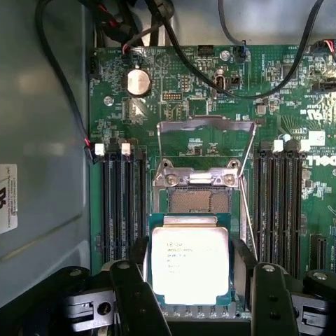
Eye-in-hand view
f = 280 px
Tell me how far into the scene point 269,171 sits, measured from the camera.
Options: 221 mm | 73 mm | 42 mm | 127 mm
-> 221 mm
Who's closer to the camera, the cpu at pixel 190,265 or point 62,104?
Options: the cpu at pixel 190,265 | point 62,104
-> the cpu at pixel 190,265
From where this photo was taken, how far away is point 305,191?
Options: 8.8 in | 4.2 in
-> 8.8 in
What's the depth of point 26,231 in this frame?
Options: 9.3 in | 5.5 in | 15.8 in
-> 5.5 in
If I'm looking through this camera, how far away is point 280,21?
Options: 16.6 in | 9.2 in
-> 9.2 in
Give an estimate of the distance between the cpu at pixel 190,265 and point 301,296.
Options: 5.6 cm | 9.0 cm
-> 5.6 cm
